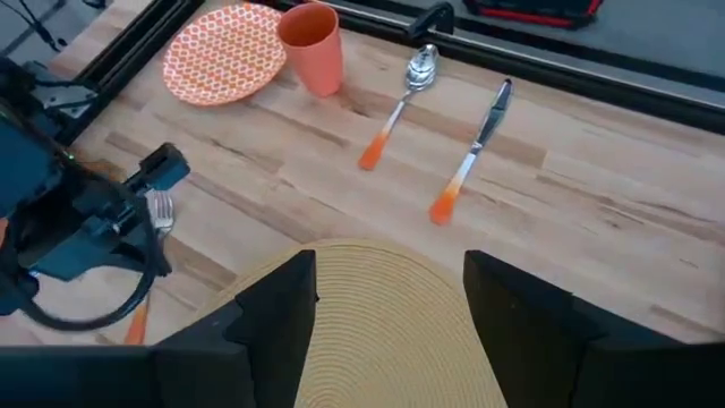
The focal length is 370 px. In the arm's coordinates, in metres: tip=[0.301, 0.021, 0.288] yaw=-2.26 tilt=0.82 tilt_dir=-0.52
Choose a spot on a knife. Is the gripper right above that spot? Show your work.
Knife: at (442, 209)
Going straight down, the gripper lands at: (426, 350)
Offset right in the image ≈ 0.030 m
Offset up in the image ≈ 0.154 m
Image right, in the arm's axes = (cos(yaw), sin(yaw)) = (cos(-2.26), sin(-2.26)) = (-0.636, -0.772)
Image up, in the arm's axes = (-sin(yaw), cos(yaw)) = (0.772, -0.636)
Move = offset right · image right + offset up · image up = 0.030 · (-0.636, -0.772) + 0.154 · (0.772, -0.636) = (0.100, -0.121) m
New position = tip + move = (0.301, 0.021) + (0.100, -0.121) = (0.401, -0.100) m
Distance to move = √(0.100² + (-0.121)²) = 0.157 m
Lined up (within 0.02 m)? 0.157 ≥ 0.02, so no
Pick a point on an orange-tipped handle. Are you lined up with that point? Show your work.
Orange-tipped handle: at (137, 329)
Going straight down, the gripper lands at: (426, 350)
Offset right in the image ≈ -0.329 m
Offset up in the image ≈ 0.025 m
Image right, in the arm's axes = (cos(yaw), sin(yaw)) = (cos(-2.26), sin(-2.26)) = (-0.636, -0.772)
Image up, in the arm's axes = (-sin(yaw), cos(yaw)) = (0.772, -0.636)
Move = offset right · image right + offset up · image up = -0.329 · (-0.636, -0.772) + 0.025 · (0.772, -0.636) = (0.229, 0.238) m
New position = tip + move = (0.301, 0.021) + (0.229, 0.238) = (0.530, 0.259) m
Distance to move = √(0.229² + 0.238²) = 0.330 m
Lined up (within 0.02 m)? 0.330 ≥ 0.02, so no
